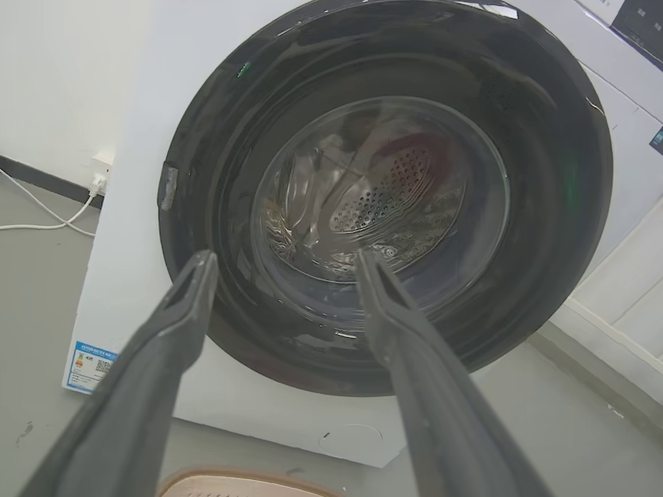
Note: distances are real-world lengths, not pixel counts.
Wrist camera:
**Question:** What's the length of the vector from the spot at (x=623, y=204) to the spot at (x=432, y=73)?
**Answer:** roughly 0.318 m

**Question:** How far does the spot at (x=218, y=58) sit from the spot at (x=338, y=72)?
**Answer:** roughly 0.115 m

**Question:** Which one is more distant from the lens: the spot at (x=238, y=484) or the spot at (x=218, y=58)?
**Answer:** the spot at (x=238, y=484)

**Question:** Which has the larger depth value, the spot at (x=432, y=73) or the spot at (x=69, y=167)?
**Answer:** the spot at (x=69, y=167)

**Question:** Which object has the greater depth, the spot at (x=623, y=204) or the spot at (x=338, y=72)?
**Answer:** the spot at (x=623, y=204)

